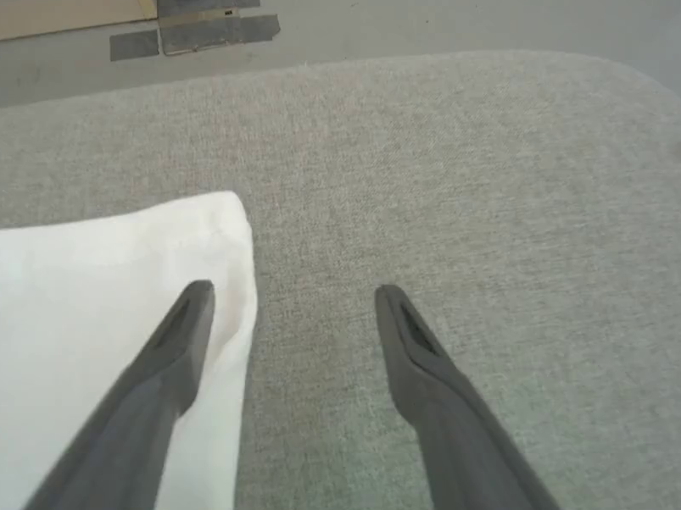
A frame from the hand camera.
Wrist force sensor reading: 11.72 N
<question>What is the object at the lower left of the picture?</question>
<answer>A piece of white cloth</answer>
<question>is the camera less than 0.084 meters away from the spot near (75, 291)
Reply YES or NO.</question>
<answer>NO</answer>
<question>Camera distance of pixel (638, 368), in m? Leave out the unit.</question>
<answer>0.140</answer>
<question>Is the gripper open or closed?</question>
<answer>It is open.</answer>
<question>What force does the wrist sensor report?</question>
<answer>11.72 N</answer>
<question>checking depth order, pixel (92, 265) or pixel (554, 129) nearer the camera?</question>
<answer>pixel (92, 265)</answer>
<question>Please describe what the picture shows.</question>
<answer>The picture shows two dark gripper fingers above a grey, textured surface, with a white cloth lying at the left and a plain grey area with darker patches beyond the far edge.</answer>
